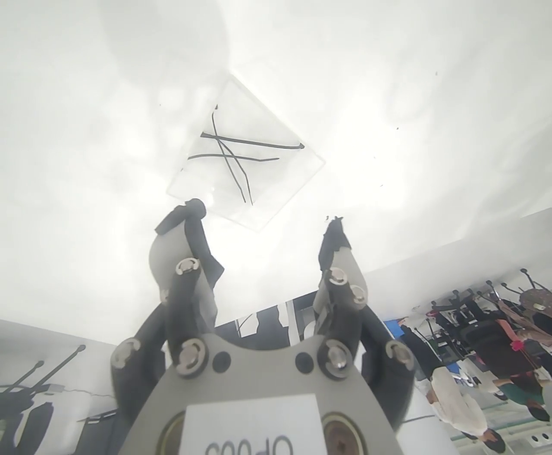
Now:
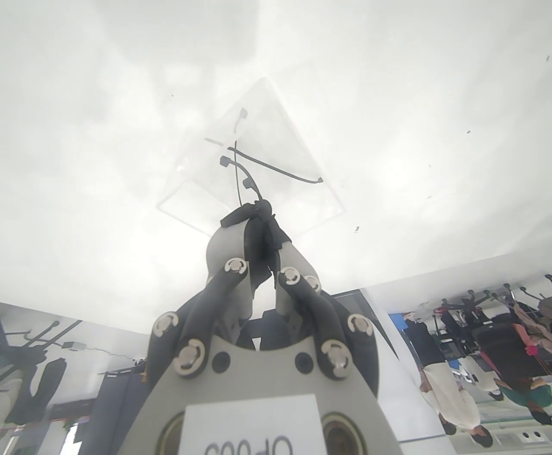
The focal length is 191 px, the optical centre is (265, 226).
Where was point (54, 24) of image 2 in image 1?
[71, 54]
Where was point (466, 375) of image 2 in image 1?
[467, 379]
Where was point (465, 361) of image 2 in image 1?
[464, 363]
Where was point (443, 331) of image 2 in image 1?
[438, 334]
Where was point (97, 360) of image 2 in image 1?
[76, 404]
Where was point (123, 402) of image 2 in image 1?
[106, 452]
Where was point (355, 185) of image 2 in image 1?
[316, 176]
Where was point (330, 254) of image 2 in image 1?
[307, 244]
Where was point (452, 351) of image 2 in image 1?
[450, 355]
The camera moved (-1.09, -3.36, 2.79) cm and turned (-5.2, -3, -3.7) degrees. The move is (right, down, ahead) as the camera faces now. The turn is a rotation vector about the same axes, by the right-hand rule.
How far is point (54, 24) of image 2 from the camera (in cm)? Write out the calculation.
In image 1: (71, 54)
Lens distortion: small
Without the rotation = (71, 54) rotated by (5.2, 3, 3.7) degrees = (86, 17)
Shift in x = 86 - 54 = 32 px
Pixels from centre = 86 - 265 = -179 px
Depth = (focal length · move right - pixels from centre · move ahead) / shift = (191 · (-1.09) - (-179) · 2.79) / 32 = (-208.19 - (-499.41)) / 32 = 291.22 / 32 = 9.1 cm
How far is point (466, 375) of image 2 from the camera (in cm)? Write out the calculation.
In image 1: (467, 379)
Lens distortion: small
Without the rotation = (467, 379) rotated by (5.2, 3, 3.7) degrees = (464, 372)
Shift in y = 372 - 375 = -3 px, too small to triangulate
Depth ≈ 345.2 cm
